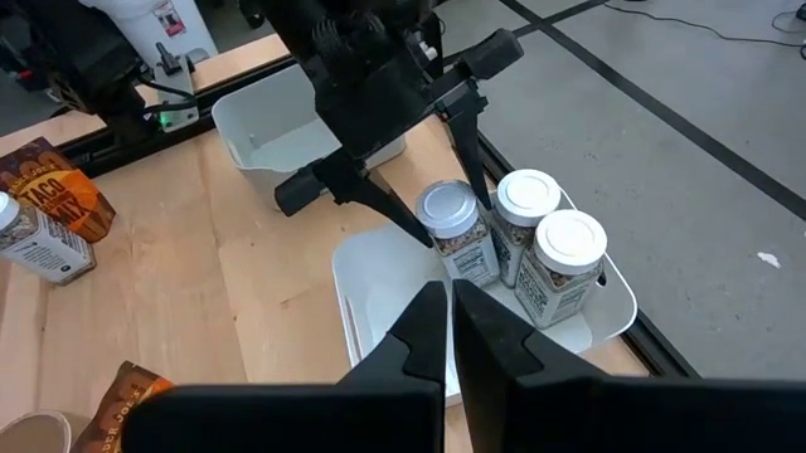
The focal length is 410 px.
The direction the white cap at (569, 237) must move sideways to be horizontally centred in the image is left.
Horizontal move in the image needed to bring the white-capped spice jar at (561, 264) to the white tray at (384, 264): left.
